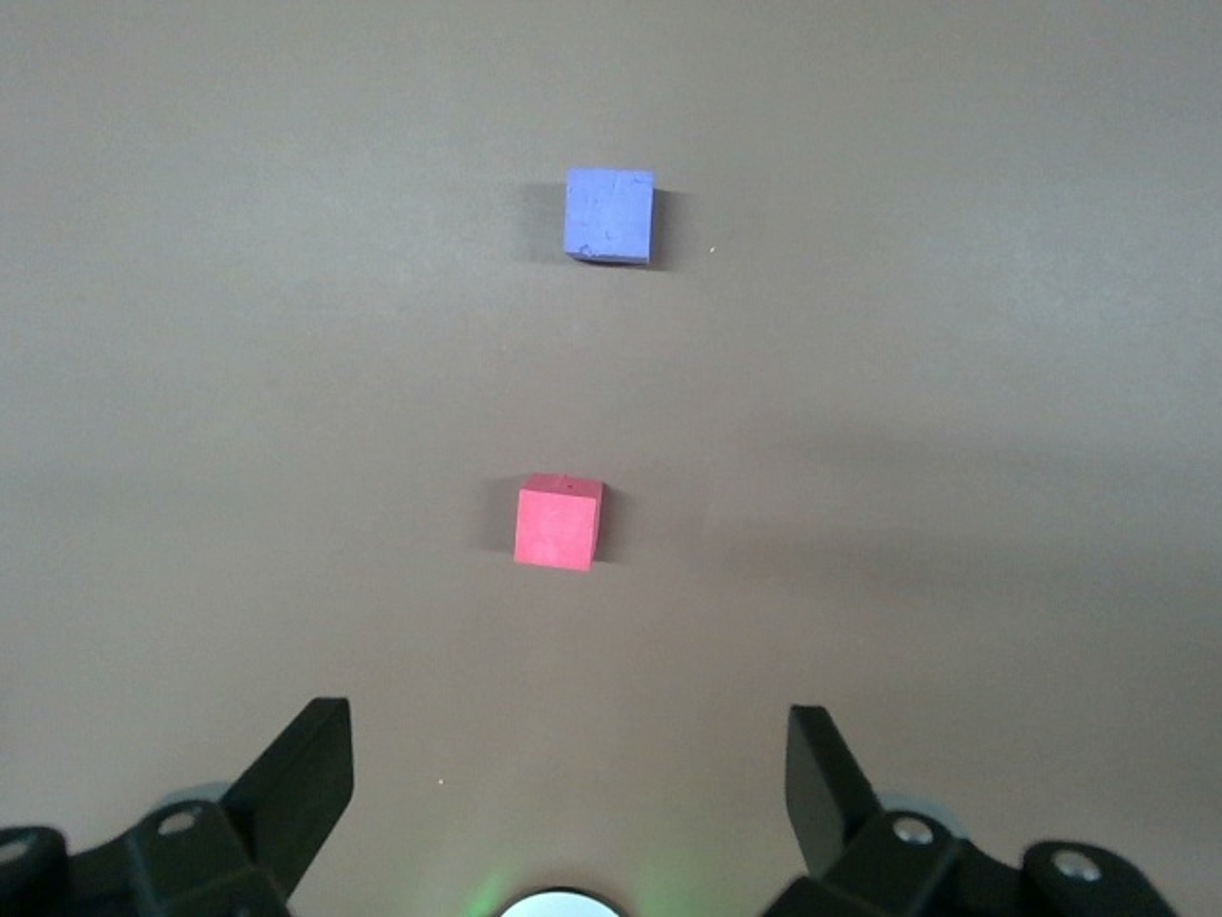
The estimated width of the purple block at pixel (608, 201) is 0.06 m.
Between the pink block at pixel (558, 505) and the purple block at pixel (608, 201), the distance is 0.22 m.
